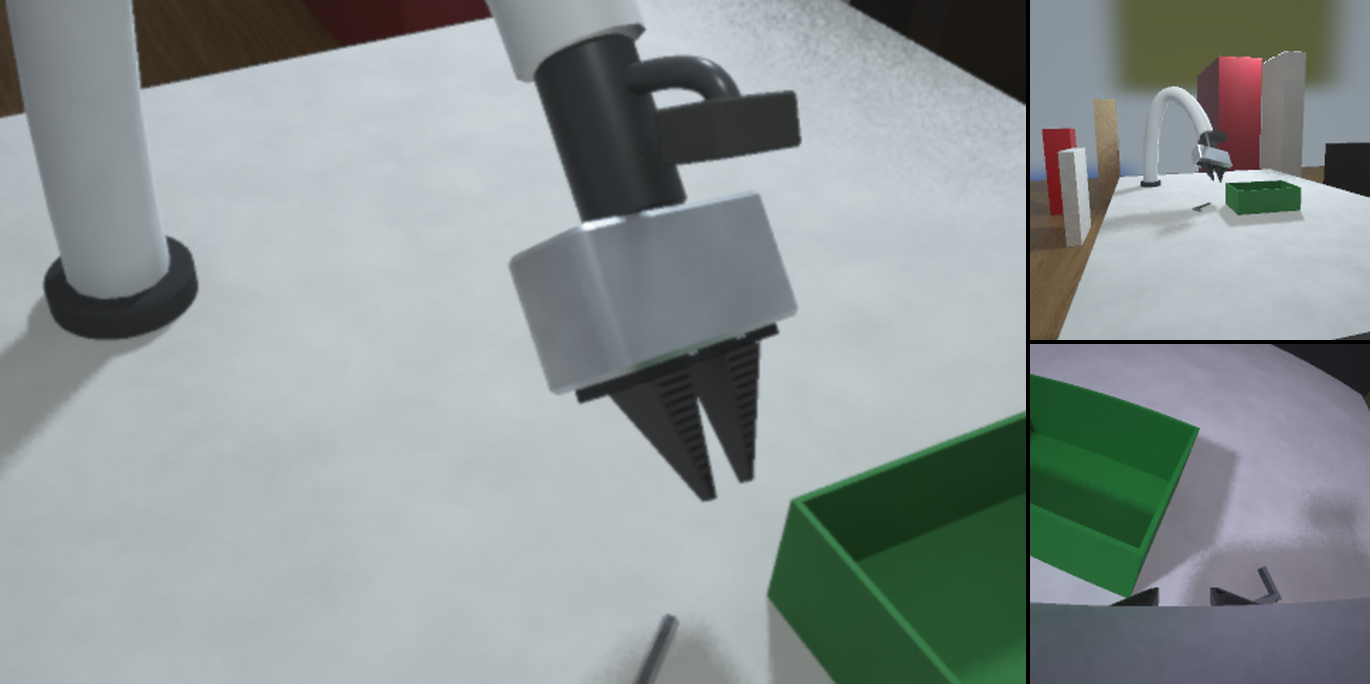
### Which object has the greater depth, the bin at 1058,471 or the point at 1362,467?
The point at 1362,467

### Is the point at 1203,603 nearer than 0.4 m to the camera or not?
Yes

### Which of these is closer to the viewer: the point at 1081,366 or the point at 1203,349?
The point at 1081,366

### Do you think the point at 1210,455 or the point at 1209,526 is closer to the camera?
The point at 1209,526

